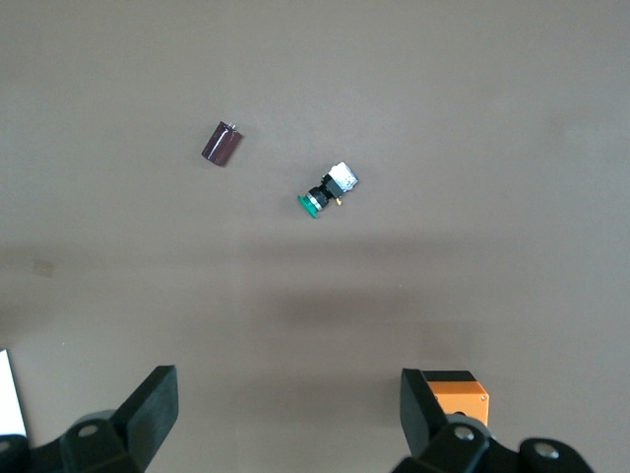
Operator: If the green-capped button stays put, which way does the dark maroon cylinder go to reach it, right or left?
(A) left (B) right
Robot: (B) right
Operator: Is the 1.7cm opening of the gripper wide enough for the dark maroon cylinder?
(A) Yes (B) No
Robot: (B) No
